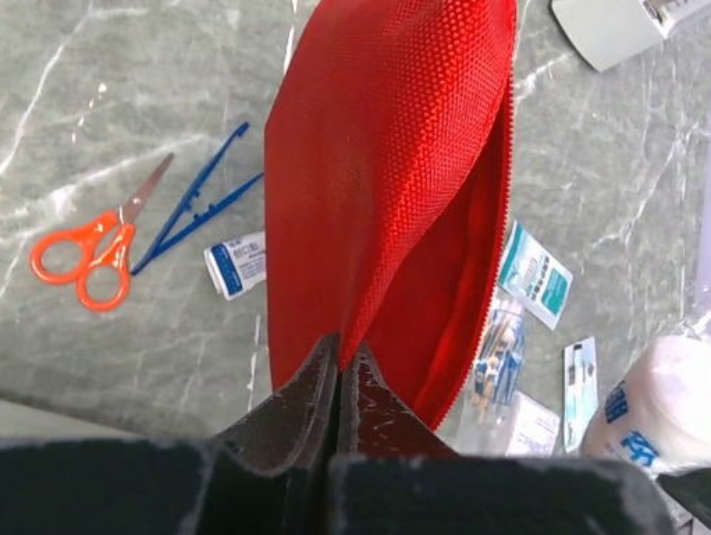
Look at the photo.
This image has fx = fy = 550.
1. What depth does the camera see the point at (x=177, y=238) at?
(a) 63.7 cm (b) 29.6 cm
b
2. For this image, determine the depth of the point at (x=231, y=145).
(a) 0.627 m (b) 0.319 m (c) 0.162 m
b
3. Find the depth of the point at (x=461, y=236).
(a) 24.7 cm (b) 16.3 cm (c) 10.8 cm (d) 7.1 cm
b
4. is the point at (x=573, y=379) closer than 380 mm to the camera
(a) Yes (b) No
b
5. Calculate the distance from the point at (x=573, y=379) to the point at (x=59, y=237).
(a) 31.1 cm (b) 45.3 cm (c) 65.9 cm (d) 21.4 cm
b
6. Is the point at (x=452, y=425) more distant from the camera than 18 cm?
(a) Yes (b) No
a
